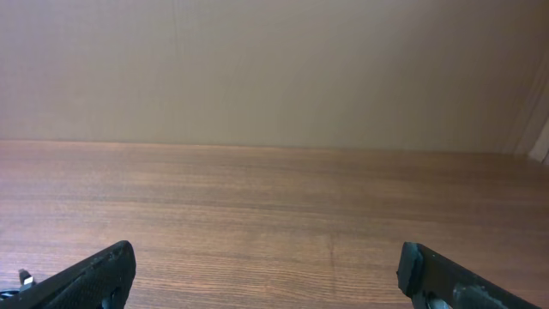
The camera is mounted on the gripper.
Of the surface at <211, 113> and the surface at <254, 209>, the one sitting further away is the surface at <211, 113>.
Taking depth into account, the surface at <163, 136> and the surface at <148, 226> are 0.304m apart.
From the look of it, the surface at <473, 103> is 0.581m from the camera.
For the surface at <163, 136> versus the surface at <226, 182>, closer to the camera is the surface at <226, 182>.
The surface at <226, 18> appears at a camera distance of 0.535m.
A straight line from the surface at <211, 113> to the surface at <226, 18> would be 0.197m long.
Measured from the camera, the surface at <148, 226> is 0.392m away.
